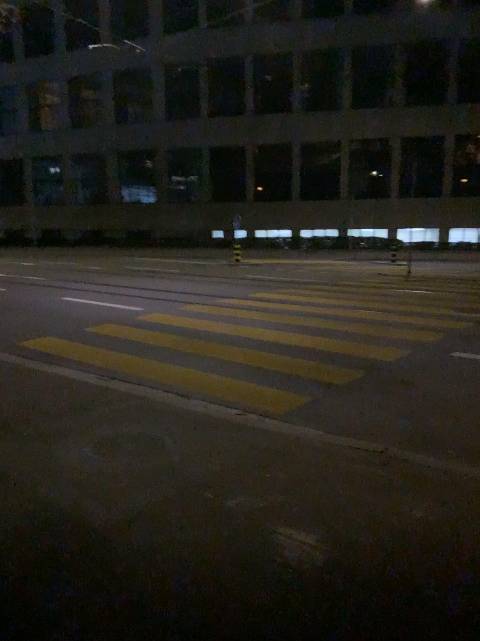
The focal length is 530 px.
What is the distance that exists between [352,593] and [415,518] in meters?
0.72

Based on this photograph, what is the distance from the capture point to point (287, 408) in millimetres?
4781

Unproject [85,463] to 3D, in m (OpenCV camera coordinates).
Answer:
(-1.03, 1.00, 3.57)

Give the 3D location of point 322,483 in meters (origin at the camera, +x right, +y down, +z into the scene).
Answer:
(0.50, 1.02, 3.20)

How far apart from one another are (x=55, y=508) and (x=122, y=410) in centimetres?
177

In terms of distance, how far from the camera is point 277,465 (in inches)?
137

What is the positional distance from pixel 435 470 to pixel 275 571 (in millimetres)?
1432

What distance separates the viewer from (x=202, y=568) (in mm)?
2402

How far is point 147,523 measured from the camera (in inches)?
110

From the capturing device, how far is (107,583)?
7.56 feet

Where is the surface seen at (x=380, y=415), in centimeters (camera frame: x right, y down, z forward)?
(118, 86, 447)

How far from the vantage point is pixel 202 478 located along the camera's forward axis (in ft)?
10.9

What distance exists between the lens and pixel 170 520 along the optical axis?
9.25 feet

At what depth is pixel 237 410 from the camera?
15.6 ft

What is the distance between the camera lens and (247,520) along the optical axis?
9.18 feet

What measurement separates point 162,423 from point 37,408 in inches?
46.2
